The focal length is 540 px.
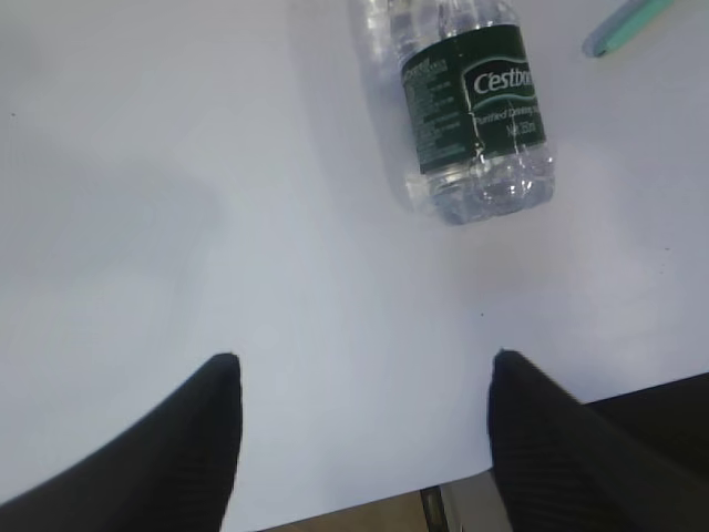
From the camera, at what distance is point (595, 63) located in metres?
0.295

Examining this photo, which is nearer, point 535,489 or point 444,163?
point 535,489

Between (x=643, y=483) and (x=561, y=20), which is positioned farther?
(x=561, y=20)

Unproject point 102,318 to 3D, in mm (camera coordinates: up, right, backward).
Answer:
(-40, -142, -308)

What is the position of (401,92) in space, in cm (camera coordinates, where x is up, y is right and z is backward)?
(8.5, 2.5, -29.7)

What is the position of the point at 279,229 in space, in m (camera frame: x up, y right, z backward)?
(0.010, -0.042, -0.303)

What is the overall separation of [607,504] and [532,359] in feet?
0.819

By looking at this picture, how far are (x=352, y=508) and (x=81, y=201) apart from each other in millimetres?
231

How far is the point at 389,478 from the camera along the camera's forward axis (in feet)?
1.027

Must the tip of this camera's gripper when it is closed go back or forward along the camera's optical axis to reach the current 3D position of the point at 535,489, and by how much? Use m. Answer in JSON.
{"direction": "back", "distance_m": 0.026}

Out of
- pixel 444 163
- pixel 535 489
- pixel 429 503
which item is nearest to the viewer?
pixel 535 489

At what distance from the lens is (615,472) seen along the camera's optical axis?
74 millimetres

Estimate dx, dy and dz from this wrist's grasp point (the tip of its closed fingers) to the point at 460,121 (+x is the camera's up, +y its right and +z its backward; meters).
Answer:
(0.088, 0.045, -0.123)

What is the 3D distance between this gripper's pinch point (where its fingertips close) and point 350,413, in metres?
0.200

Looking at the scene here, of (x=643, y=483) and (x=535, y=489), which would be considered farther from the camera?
(x=535, y=489)

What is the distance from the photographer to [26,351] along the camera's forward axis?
309 millimetres

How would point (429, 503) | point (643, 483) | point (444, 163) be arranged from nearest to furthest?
point (643, 483)
point (444, 163)
point (429, 503)

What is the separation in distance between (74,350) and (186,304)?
68 mm

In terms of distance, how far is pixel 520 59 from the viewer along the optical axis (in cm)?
24.6

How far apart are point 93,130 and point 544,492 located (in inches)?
11.48

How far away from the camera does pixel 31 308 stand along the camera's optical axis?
307 mm

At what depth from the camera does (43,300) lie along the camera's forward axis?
0.307 m

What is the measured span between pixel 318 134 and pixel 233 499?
0.698 feet

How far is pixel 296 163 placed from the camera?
301mm

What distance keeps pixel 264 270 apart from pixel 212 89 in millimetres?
103

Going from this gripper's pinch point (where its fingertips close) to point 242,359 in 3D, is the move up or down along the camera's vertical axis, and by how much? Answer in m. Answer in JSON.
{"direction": "down", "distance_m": 0.031}

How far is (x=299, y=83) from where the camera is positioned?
0.298 m
